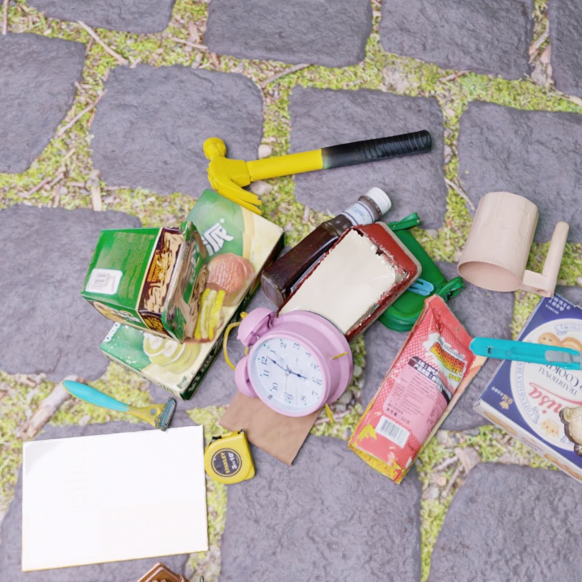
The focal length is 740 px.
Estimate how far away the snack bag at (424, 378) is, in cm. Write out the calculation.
Opposite edges: (460, 322), (365, 463)
Real size across the line of sight ≈ 20.2 cm
Size in the image = √((460 − 365)² + (463 − 322)²) = 170 px
Depth = focal length × real size ÷ size in the image = 740 × 20.2 ÷ 170 = 87.9 cm
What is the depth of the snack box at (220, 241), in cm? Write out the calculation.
Opposite edges: (245, 209), (143, 376)
Real size across the line of sight ≈ 23.8 cm
Size in the image = √((245 − 143)² + (376 − 209)²) = 196 px
Depth = focal length × real size ÷ size in the image = 740 × 23.8 ÷ 196 = 89.9 cm
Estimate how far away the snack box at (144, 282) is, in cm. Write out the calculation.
Opposite edges: (83, 282), (205, 282)
Real size across the line of sight ≈ 13.4 cm
Size in the image = 205 − 83 = 122 px
Depth = focal length × real size ÷ size in the image = 740 × 13.4 ÷ 122 = 81.3 cm
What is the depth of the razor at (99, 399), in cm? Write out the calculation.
Opposite edges: (63, 386), (176, 406)
Real size across the line of sight ≈ 13.6 cm
Size in the image = √((176 − 63)² + (406 − 386)²) = 115 px
Depth = focal length × real size ÷ size in the image = 740 × 13.6 ÷ 115 = 87.5 cm
